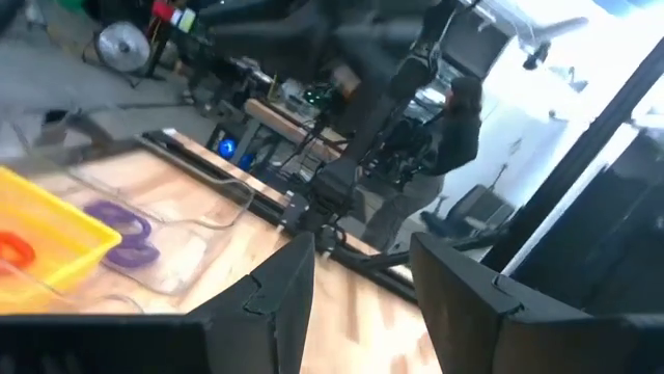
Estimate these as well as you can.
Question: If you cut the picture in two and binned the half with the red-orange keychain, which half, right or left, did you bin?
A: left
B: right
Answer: A

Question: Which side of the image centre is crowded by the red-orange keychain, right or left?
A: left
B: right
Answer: A

